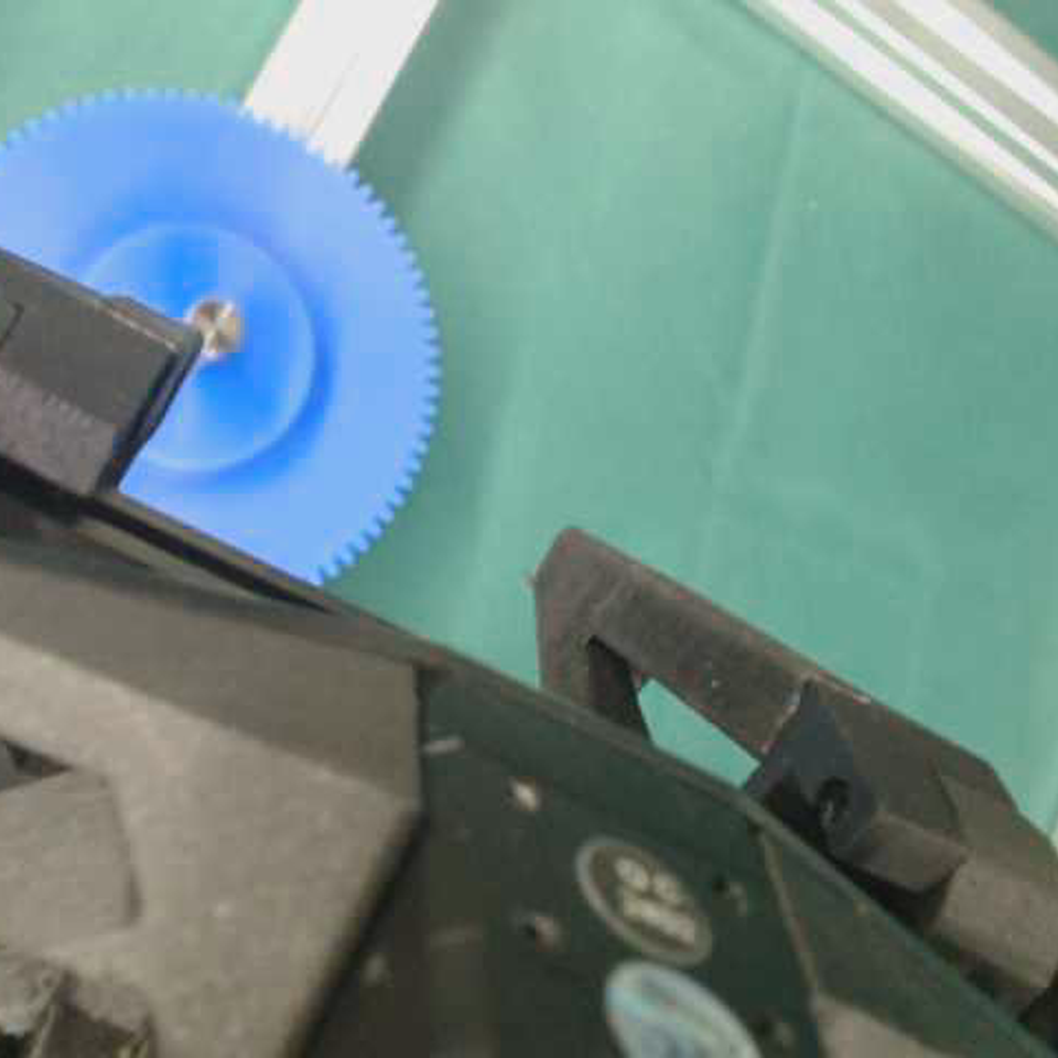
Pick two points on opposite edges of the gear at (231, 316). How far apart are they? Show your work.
Physical size: about 13.4 cm
Opposite edges: (87, 99), (376, 535)
Size in pixels = sqrt((376 - 87)^2 + (535 - 99)^2) = 523 px
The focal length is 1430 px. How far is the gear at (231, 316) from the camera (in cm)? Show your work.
Distance = focal length * physical size / size in pixels = 1430 * 13.4 / 523 = 36.6 cm
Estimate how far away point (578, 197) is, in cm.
38.3
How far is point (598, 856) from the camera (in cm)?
9.5
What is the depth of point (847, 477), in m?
0.38
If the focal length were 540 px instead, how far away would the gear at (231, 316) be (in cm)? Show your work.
Distance = focal length * physical size / size in pixels = 540 * 13.4 / 523 = 13.8 cm
